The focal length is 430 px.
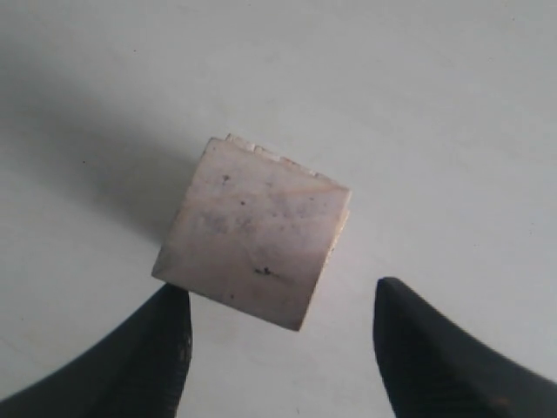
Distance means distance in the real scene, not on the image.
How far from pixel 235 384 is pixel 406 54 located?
0.300 m

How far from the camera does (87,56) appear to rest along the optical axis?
0.356m

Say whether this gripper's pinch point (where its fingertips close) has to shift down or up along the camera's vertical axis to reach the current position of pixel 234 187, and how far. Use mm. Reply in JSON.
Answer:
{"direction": "up", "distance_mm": 35}

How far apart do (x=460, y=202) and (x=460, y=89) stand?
96mm

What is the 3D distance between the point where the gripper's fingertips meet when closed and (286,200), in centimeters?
3.3

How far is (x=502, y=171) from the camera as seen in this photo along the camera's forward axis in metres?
0.354

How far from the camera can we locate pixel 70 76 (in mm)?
353

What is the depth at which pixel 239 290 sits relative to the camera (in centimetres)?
10.8

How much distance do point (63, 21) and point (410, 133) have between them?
302mm

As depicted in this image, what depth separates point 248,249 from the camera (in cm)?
10.9

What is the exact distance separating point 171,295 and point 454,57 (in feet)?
1.131

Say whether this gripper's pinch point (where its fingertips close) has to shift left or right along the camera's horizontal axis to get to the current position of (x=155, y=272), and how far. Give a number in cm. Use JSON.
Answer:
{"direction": "left", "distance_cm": 3.2}

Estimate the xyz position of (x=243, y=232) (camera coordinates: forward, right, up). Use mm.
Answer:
(110, -9, -10)

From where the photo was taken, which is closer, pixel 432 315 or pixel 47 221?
pixel 432 315

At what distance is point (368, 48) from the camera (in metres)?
0.365

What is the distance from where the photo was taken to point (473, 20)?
1.224 feet

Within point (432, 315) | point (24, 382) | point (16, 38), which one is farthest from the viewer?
point (16, 38)

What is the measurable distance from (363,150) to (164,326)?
0.281 metres

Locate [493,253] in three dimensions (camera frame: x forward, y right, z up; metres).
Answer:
(0.344, 0.172, -0.049)

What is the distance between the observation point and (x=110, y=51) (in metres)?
0.357

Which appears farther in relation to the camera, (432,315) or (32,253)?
(32,253)

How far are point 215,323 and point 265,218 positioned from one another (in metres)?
0.242

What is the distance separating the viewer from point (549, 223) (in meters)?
0.349

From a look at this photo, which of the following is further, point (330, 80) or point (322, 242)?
point (330, 80)

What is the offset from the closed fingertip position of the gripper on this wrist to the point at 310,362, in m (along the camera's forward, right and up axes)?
(0.207, 0.024, -0.096)

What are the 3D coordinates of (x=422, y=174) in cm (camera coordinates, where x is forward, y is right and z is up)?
(35.1, 11.9, 1.4)

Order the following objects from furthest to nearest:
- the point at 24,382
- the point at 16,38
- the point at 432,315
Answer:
the point at 16,38
the point at 24,382
the point at 432,315
